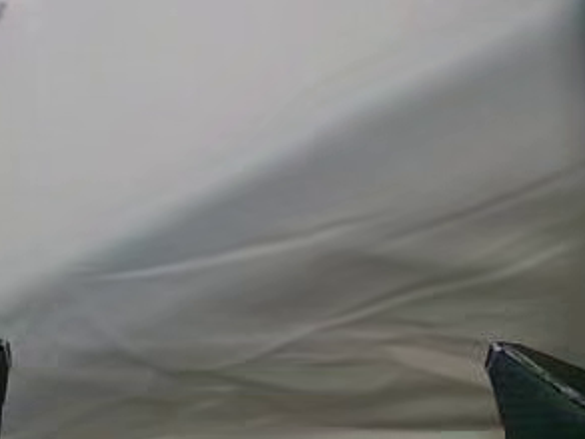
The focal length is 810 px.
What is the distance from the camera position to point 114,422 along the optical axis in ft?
1.00

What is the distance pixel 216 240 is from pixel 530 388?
0.15 metres

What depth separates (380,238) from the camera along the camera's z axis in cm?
23.9

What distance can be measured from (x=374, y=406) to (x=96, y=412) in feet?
0.35

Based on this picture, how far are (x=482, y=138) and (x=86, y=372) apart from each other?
157 mm

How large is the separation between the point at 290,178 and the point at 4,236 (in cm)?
11.1

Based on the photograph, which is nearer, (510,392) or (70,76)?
(510,392)

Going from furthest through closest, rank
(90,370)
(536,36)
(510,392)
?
(90,370)
(536,36)
(510,392)

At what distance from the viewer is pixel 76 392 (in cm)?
29.0

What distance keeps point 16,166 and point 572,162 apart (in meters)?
0.18

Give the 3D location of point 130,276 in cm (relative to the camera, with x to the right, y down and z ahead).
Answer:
(-5.2, 1.8, 25.5)

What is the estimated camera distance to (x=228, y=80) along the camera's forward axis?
0.807ft

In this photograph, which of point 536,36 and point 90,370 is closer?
point 536,36

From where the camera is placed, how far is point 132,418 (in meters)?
0.30

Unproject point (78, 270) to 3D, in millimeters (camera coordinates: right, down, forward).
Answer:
(-70, 16, 258)

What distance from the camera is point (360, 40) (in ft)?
0.74

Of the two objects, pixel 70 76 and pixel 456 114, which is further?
pixel 70 76

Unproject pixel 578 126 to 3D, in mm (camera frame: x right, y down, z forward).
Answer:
(70, -23, 213)

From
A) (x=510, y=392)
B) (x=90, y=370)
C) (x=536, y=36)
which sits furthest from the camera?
(x=90, y=370)

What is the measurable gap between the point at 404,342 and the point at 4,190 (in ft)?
0.49

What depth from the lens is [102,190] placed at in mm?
259

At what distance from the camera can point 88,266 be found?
10.11 inches

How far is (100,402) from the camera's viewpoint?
29.4cm
